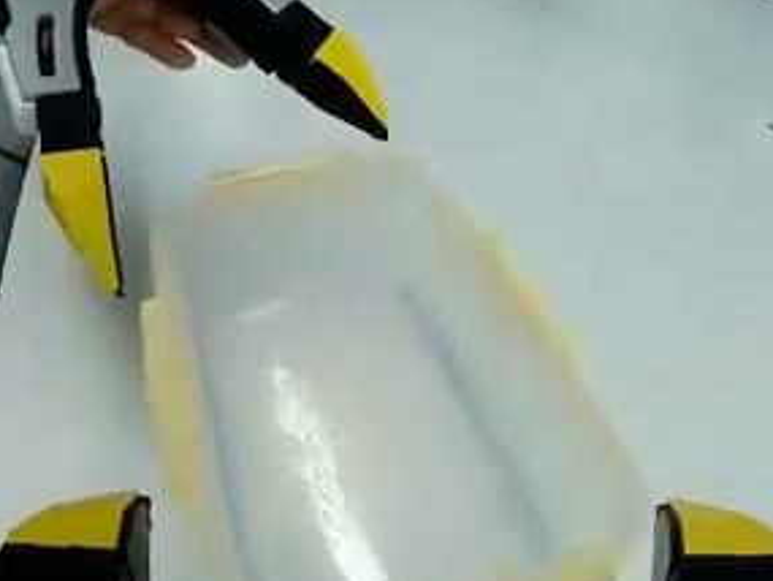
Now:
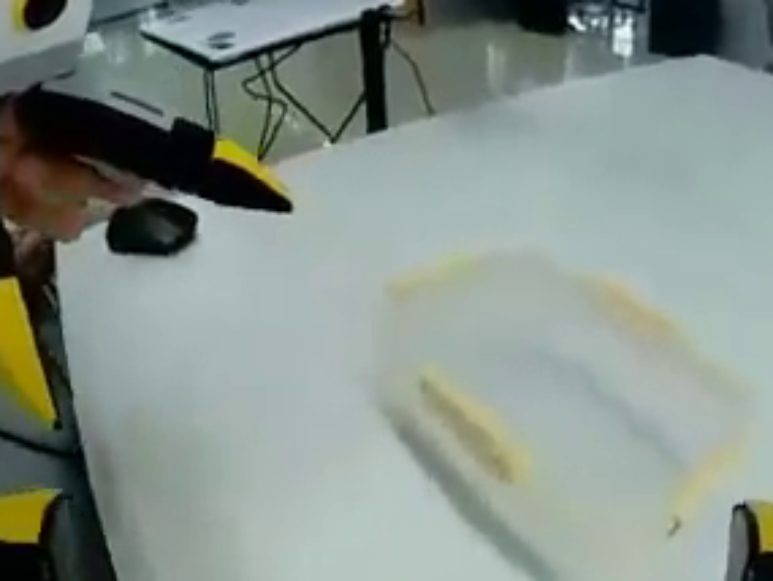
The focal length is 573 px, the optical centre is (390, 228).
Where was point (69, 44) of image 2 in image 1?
moved
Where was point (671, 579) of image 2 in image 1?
[422, 290]
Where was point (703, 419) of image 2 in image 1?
[531, 191]
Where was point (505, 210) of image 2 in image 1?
[447, 31]
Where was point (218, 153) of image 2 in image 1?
moved
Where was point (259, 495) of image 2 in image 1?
[138, 170]
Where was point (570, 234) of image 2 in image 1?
[494, 54]
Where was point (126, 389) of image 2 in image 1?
hidden
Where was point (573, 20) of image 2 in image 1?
out of view
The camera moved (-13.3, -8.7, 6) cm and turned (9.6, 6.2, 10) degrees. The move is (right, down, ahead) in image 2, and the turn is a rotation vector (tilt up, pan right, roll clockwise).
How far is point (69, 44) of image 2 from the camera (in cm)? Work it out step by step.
Match in image 1: it moved, so can't triangulate
Depth by eye ≈ 20.7 cm
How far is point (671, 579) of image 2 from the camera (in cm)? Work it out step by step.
Match in image 1: (422, 290)
Lens distortion: too large to triangulate
Depth by eye ≈ 20.3 cm
